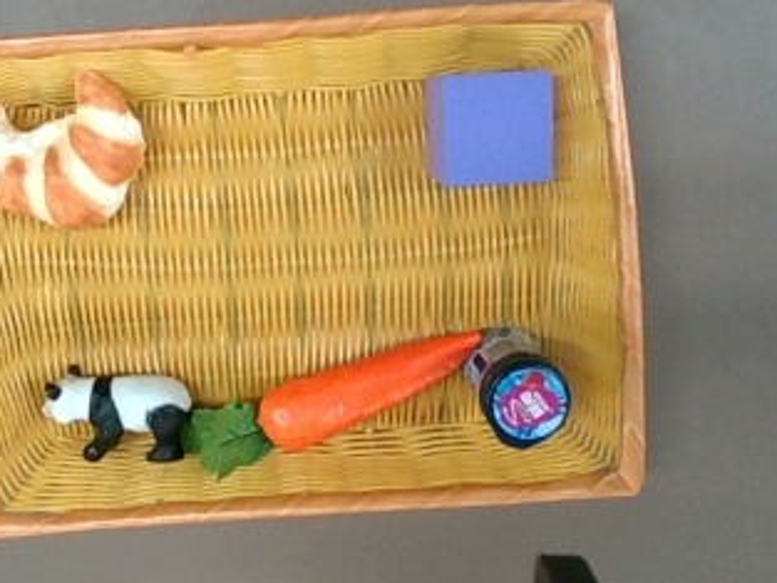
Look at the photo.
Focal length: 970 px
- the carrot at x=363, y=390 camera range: 58 cm.
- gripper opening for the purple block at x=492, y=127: 7 cm.
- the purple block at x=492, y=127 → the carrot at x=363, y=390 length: 18 cm.
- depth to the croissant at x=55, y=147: 55 cm.
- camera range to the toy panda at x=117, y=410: 58 cm.
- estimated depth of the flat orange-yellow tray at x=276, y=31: 53 cm.
